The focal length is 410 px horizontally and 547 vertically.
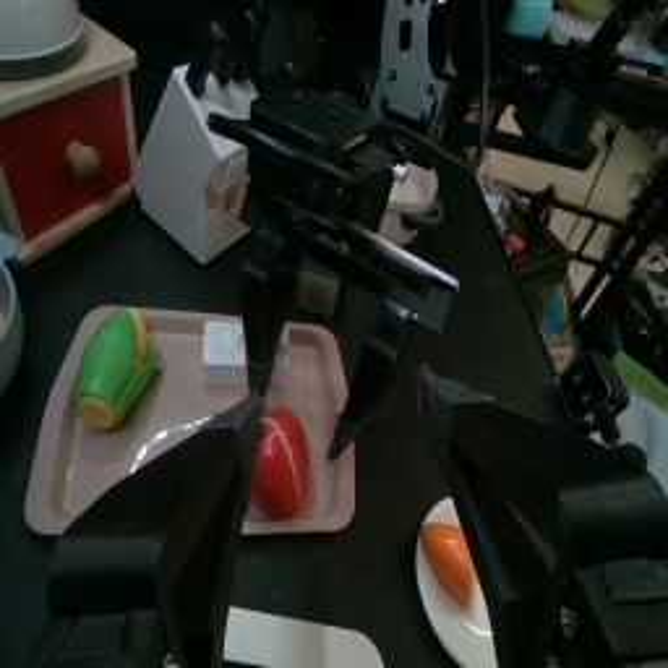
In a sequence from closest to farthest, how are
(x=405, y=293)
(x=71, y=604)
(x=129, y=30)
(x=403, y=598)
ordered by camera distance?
(x=71, y=604) < (x=405, y=293) < (x=403, y=598) < (x=129, y=30)

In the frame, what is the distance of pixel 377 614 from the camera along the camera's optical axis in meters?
0.280

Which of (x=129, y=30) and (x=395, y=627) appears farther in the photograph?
(x=129, y=30)

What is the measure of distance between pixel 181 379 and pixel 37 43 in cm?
22.3

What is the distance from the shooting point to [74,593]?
0.225 ft

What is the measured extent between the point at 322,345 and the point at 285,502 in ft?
0.441

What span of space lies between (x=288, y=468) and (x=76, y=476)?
0.149 metres

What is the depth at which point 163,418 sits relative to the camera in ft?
1.047

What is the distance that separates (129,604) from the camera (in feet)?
0.226

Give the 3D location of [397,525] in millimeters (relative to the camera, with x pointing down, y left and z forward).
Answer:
(110, -48, 316)

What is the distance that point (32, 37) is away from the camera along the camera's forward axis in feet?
1.014

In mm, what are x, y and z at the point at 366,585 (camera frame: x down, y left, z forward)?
(132, -22, 288)

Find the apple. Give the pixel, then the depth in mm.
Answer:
(280, 460), 276 mm

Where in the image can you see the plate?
[147,444]

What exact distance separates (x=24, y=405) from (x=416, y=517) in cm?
30.4

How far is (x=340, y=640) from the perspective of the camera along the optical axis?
248mm

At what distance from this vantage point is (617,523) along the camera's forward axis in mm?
72

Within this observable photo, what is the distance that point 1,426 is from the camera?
0.954 ft

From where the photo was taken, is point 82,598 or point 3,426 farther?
point 3,426
